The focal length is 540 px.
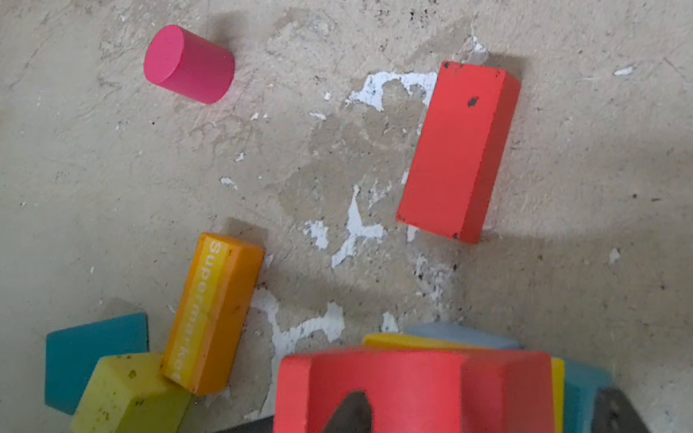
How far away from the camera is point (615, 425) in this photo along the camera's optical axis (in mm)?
81

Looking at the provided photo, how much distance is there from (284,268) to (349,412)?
0.530 ft

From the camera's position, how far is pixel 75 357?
11.75 inches

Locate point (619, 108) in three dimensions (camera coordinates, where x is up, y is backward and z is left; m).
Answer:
(0.033, -0.166, -0.093)

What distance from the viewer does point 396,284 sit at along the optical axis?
216 mm

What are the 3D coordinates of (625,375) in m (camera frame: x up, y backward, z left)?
(-0.046, -0.158, -0.085)

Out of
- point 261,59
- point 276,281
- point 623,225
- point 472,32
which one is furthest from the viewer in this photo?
point 261,59

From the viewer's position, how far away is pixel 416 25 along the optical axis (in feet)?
0.743

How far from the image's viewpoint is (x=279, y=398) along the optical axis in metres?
0.143

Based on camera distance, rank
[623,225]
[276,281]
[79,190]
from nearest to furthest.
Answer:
[623,225] → [276,281] → [79,190]

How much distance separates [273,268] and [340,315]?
0.140ft

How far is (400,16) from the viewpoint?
23.4 cm

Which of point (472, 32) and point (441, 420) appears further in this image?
point (472, 32)

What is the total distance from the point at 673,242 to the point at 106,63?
35.4cm

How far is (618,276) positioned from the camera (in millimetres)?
162

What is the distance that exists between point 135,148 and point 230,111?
7.6 centimetres

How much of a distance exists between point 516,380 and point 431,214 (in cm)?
8.5

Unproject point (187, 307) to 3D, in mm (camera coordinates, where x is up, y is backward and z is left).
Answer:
(-34, -265, 64)

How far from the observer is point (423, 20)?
0.225m

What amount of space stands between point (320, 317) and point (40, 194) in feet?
0.799

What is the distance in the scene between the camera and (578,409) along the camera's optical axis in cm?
14.3

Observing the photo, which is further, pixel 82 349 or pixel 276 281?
pixel 82 349

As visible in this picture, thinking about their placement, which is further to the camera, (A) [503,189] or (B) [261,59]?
(B) [261,59]
